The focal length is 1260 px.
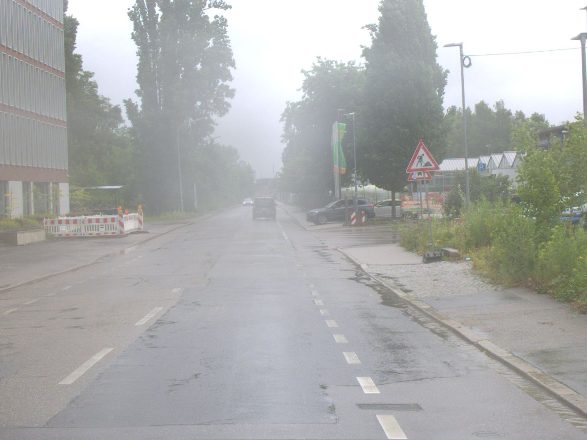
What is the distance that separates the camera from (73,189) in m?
76.8

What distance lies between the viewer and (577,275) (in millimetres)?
19637

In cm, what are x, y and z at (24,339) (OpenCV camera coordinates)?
(-346, 153, 1614)

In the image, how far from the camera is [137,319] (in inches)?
714

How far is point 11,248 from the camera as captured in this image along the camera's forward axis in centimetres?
5072

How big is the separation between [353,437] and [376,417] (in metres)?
0.98

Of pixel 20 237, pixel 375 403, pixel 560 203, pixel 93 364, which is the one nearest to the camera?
pixel 375 403

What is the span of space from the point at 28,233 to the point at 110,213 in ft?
48.8

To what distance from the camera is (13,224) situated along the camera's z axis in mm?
62533

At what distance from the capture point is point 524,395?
34.7 ft

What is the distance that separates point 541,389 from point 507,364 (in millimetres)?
1793

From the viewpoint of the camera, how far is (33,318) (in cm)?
1955

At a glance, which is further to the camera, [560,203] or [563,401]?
[560,203]

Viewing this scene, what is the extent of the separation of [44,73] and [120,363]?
6794 cm

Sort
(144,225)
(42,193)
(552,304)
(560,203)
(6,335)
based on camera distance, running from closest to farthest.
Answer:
(6,335) < (552,304) < (560,203) < (144,225) < (42,193)

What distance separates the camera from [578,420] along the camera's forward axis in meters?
9.25

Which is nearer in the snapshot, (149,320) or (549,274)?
(149,320)

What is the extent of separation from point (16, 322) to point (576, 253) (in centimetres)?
862

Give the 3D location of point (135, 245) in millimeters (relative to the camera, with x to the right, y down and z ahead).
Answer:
(-8089, 1306, 64433)

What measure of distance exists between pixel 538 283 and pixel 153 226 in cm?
5092

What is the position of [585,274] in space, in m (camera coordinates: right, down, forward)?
(4.23, 0.79, 18.25)

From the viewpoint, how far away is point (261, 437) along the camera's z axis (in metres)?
8.48

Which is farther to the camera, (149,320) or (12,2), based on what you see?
(12,2)
